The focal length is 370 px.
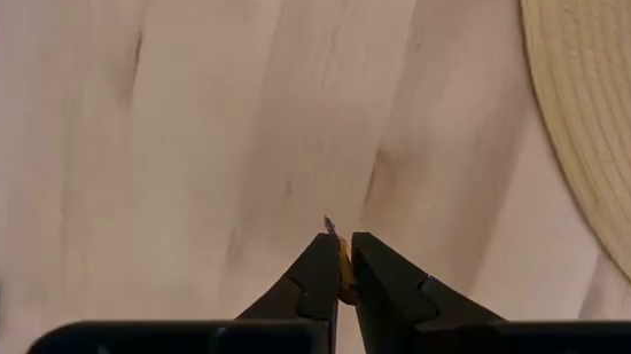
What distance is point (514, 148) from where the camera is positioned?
135 mm

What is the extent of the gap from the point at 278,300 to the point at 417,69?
10.0cm

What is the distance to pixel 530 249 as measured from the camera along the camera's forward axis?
0.140 m

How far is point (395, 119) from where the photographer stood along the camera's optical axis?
0.134m

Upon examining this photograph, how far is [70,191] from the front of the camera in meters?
0.136

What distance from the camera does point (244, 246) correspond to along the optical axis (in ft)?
0.457

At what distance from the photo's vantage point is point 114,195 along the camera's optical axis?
0.448 feet

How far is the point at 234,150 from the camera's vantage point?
0.443 feet

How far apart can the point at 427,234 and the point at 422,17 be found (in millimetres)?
78

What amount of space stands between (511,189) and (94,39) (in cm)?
16.0

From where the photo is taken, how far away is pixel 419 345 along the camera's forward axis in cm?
6.1

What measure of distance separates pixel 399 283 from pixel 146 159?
4.09 inches

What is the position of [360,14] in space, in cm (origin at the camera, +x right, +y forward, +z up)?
(1.6, 13.0, 5.7)

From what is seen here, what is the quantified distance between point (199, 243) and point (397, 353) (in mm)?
91

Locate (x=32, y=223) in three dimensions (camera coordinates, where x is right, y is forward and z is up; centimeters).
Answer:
(-10.6, 13.8, -1.8)

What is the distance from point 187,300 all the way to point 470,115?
0.126 meters

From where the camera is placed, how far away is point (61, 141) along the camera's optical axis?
0.134m

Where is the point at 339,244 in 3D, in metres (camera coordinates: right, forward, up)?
(0.006, 0.097, -0.018)
